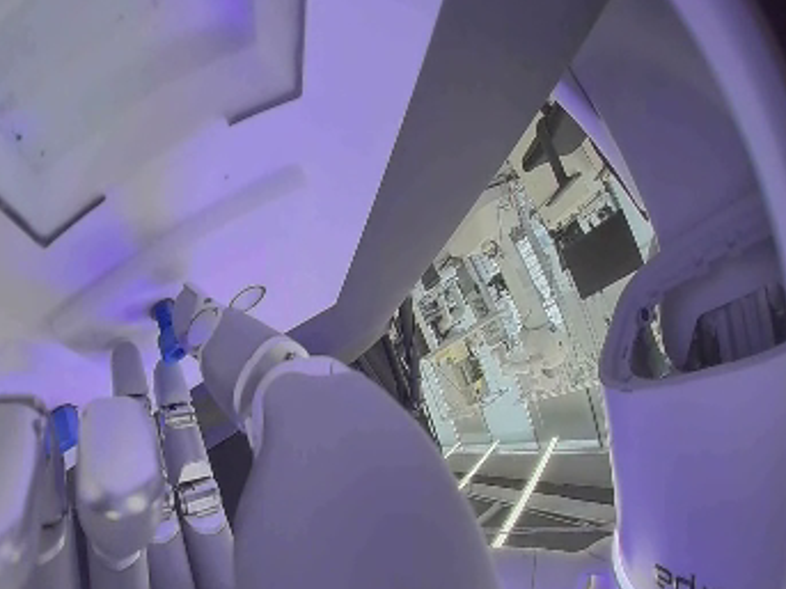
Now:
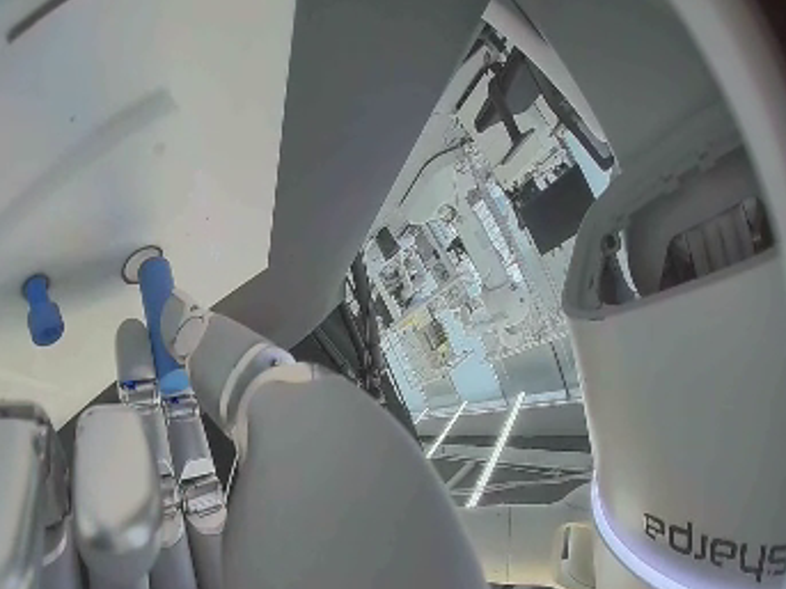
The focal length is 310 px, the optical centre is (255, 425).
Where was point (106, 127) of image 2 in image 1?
[249, 188]
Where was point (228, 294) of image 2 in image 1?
[296, 326]
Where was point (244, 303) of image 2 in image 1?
[305, 333]
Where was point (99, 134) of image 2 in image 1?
[242, 193]
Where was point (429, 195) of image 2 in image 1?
[473, 229]
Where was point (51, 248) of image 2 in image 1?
[179, 279]
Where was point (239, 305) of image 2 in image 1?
[304, 335]
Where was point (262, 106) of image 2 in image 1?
[363, 179]
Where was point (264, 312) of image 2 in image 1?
[318, 341]
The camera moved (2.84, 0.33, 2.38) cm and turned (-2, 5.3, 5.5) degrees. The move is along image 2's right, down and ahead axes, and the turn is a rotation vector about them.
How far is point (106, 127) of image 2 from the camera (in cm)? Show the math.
In image 1: (249, 188)
Lens distortion: too large to triangulate
Depth ≈ 7.3 cm
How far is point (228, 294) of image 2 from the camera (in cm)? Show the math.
In image 1: (296, 326)
Lens distortion: too large to triangulate
Depth ≈ 24.7 cm
